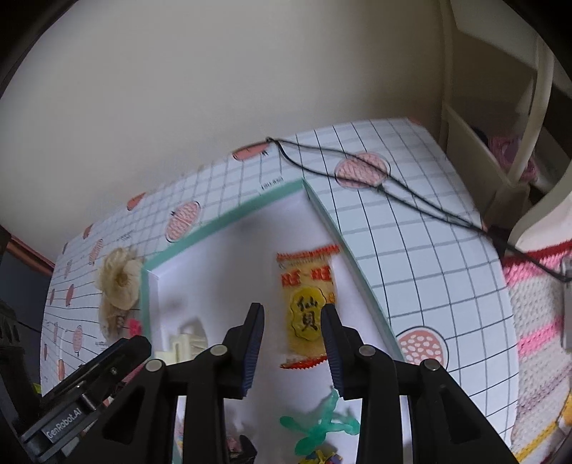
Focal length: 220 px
How far away from the viewer does the spot at pixel (200, 223) sit, in millimeters? 290 millimetres
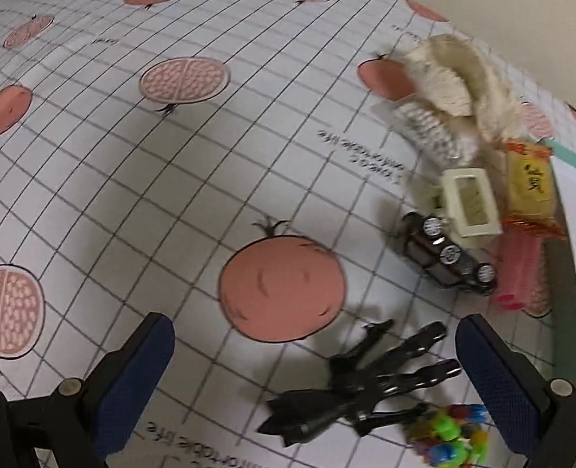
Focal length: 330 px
How far away from the viewer does the spot at pixel (443, 267) sit, in millimeters? 177 millimetres
